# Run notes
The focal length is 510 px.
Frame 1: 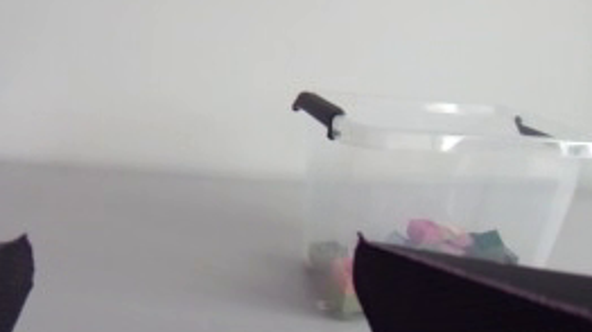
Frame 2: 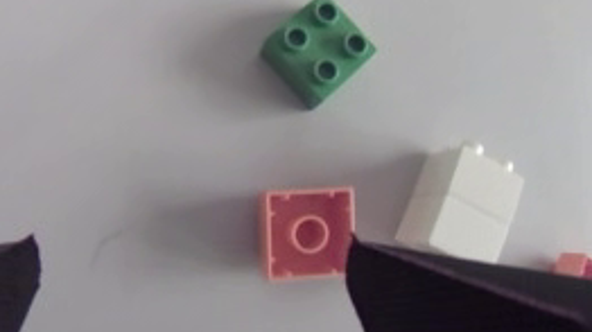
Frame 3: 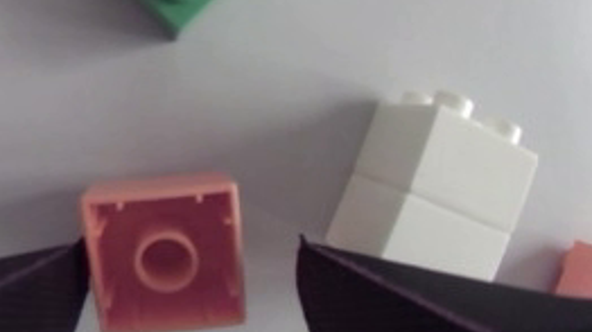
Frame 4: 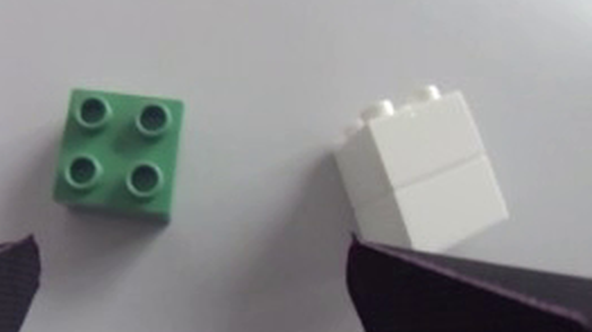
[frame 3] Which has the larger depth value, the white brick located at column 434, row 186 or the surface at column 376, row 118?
It's the surface at column 376, row 118.
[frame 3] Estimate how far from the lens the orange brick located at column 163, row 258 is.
It's 0.102 meters away.
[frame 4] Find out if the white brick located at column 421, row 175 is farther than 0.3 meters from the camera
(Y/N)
N
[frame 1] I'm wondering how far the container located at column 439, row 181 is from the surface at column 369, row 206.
They're about 0.062 meters apart.
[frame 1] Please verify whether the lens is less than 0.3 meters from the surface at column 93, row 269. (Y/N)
N
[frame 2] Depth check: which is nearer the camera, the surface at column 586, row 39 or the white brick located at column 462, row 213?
The white brick located at column 462, row 213 is closer.
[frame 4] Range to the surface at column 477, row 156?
Around 0.136 meters.
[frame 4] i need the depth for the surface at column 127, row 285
Roughly 0.138 meters.
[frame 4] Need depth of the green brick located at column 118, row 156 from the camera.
I'd say 0.126 meters.
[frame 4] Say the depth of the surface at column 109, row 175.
Close to 0.124 meters.
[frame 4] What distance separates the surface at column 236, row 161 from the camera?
About 0.152 meters from the camera.
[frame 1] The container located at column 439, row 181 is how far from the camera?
0.408 meters.
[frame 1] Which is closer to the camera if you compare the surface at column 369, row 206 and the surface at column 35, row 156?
The surface at column 369, row 206, I think.
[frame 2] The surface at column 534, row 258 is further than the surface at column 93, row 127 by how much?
0.036 meters, approximately.
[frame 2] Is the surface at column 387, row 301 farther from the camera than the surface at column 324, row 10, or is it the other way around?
That would be the surface at column 324, row 10.
